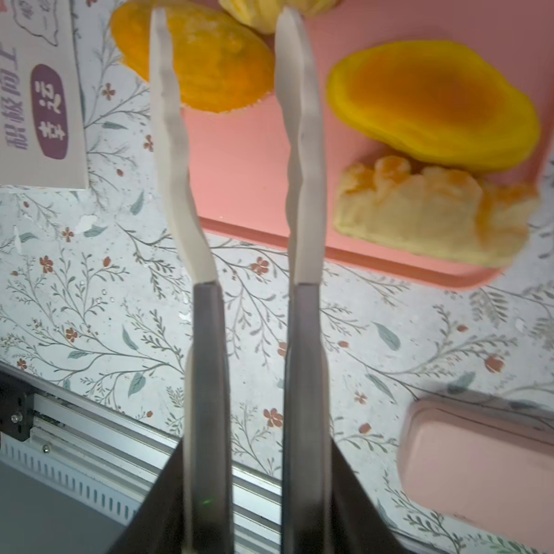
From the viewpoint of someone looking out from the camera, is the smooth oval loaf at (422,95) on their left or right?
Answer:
right
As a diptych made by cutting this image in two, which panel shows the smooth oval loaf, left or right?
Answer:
right
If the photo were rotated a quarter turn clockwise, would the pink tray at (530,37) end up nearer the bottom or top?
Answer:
bottom
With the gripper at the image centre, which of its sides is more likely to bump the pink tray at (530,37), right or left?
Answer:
right
